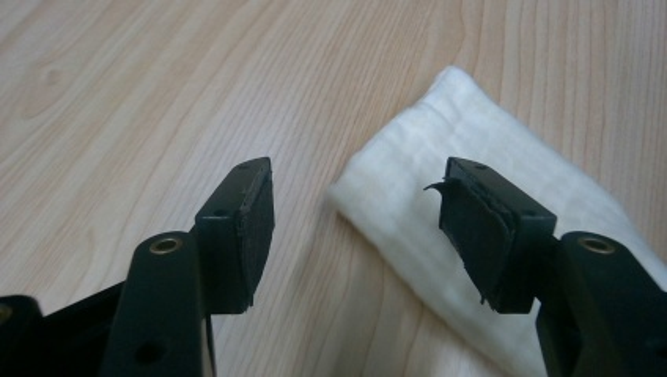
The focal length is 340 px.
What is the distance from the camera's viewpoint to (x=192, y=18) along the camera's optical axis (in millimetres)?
175

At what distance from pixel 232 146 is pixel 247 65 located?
0.146ft

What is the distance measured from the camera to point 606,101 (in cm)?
15.1

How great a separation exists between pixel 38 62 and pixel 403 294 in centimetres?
20.1

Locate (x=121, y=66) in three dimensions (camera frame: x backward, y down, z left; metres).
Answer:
(-0.164, -0.059, 0.102)

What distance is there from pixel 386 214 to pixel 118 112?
0.418 ft

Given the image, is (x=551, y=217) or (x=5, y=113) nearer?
(x=551, y=217)

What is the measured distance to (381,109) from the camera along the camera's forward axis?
15.2 cm

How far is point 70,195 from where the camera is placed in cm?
13.8

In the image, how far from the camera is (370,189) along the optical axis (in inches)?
5.31

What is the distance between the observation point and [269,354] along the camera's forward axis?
114 millimetres

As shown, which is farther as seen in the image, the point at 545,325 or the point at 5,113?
the point at 5,113

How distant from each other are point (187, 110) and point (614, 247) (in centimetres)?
15.6

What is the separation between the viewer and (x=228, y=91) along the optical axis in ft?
0.514

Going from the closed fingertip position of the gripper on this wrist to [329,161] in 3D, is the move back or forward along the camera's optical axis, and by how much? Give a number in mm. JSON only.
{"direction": "forward", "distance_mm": 31}

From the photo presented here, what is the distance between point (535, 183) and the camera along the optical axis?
0.448 ft

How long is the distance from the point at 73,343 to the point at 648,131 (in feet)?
0.679

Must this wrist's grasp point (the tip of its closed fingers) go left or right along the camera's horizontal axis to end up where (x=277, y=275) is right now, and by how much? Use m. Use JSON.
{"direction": "left", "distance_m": 0.030}

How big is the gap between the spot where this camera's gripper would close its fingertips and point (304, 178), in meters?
0.036

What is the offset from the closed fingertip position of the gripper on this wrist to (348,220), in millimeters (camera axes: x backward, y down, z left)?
(-20, 10, 4)

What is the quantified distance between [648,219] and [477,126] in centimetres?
7.2

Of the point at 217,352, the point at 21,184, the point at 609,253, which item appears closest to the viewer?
the point at 609,253

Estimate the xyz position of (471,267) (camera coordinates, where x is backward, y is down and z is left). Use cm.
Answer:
(-8.6, 2.0, -3.5)

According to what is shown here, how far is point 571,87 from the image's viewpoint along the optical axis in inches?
6.09

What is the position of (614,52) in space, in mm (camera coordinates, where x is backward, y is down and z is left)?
(-162, -65, -134)

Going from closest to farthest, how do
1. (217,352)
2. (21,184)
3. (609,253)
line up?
1. (609,253)
2. (217,352)
3. (21,184)

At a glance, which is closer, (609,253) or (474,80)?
(609,253)
